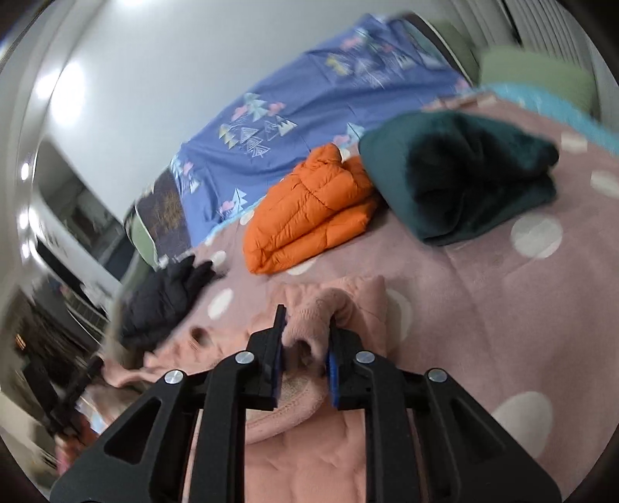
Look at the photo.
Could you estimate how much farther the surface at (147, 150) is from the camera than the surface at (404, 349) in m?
0.966 m
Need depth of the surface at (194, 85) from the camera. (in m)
0.916 m
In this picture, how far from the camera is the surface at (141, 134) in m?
1.100 m
